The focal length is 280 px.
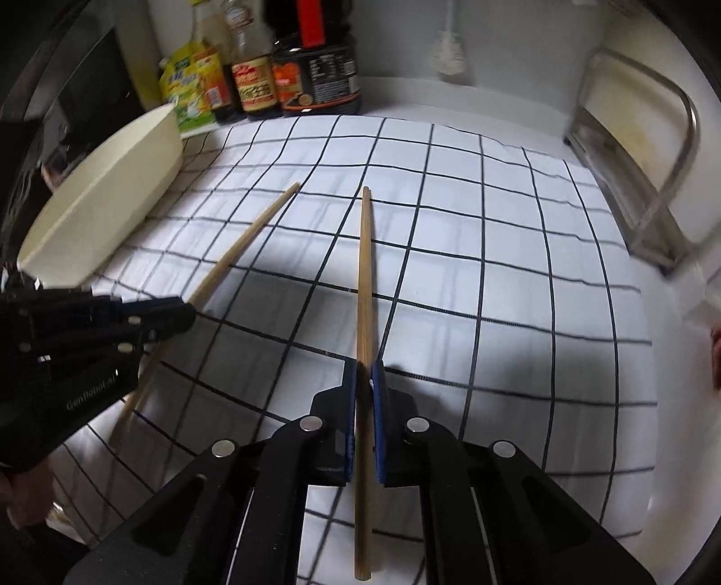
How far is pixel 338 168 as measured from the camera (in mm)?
211

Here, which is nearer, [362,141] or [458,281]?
[458,281]

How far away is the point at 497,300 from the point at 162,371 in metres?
0.20

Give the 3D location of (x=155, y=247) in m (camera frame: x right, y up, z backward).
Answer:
(-0.181, 0.052, -0.189)

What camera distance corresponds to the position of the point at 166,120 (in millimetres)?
180

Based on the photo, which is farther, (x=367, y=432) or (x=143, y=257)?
(x=143, y=257)

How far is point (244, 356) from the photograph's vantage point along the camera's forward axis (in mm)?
138

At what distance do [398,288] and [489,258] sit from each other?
0.201 ft

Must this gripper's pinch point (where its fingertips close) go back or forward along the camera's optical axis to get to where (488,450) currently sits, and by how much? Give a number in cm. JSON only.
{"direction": "back", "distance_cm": 6.3}

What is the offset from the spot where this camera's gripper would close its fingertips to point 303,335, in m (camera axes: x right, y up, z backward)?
(-0.032, 0.021, -0.013)

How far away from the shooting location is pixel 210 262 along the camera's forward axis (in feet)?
0.57

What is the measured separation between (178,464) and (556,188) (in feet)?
1.08

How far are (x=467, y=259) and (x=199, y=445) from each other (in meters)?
0.19

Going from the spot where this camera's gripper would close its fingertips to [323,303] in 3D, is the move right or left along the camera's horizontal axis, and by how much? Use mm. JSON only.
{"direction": "left", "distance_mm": 22}

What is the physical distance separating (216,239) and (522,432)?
23.0 centimetres

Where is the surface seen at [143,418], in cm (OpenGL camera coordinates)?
(-13.4, -6.8, -12.0)

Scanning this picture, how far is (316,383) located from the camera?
13.0 centimetres

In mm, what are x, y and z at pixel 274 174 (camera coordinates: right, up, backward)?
(-77, 118, -217)

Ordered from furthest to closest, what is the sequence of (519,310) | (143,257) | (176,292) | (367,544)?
(143,257) > (176,292) > (519,310) > (367,544)

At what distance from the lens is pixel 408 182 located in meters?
0.19

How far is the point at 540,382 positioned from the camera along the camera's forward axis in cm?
11.7

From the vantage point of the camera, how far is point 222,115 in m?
0.30

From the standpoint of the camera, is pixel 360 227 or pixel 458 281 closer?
pixel 458 281

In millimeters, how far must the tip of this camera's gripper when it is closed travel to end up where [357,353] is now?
15

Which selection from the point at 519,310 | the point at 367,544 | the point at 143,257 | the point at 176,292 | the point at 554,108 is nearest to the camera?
the point at 367,544

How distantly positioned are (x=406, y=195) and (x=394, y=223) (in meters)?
0.03

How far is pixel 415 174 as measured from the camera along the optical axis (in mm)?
196
